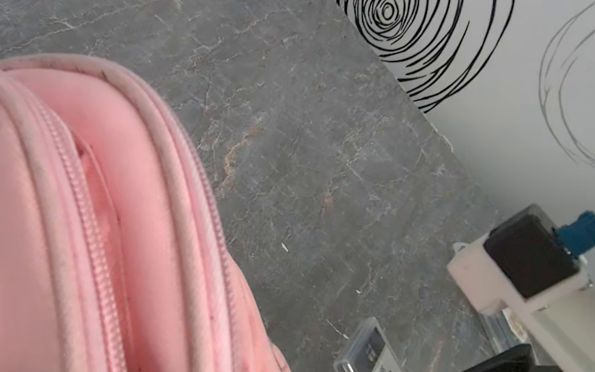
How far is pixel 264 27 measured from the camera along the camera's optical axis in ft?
1.887

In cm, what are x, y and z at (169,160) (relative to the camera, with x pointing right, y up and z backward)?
(-3.0, 0.5, -10.4)

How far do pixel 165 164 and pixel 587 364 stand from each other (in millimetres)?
211

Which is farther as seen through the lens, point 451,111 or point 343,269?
point 451,111

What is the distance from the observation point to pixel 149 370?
9.0cm

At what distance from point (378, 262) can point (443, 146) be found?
242mm

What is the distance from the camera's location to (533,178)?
2.227ft

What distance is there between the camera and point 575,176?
2.134ft

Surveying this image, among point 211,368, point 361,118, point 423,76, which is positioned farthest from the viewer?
point 423,76

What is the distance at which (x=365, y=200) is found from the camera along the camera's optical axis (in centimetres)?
51.4

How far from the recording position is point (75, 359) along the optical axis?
8.5cm

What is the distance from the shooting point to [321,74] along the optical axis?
58.9 cm

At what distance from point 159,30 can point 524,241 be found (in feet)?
1.257

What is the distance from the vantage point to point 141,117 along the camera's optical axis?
4.40 inches

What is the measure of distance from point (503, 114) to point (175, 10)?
44.5 centimetres

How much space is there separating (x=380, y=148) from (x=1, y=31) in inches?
16.31

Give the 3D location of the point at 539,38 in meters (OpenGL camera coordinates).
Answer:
(0.279, 0.160, -0.638)

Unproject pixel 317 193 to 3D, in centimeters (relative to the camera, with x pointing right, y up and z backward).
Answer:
(1.5, -0.9, -47.6)

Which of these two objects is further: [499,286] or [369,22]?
[369,22]

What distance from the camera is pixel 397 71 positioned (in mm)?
750

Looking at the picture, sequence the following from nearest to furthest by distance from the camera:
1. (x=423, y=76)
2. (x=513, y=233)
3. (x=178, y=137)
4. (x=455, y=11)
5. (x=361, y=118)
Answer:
(x=178, y=137) → (x=513, y=233) → (x=361, y=118) → (x=455, y=11) → (x=423, y=76)

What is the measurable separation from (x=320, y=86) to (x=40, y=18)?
316 millimetres

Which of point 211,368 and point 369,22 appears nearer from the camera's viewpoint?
point 211,368
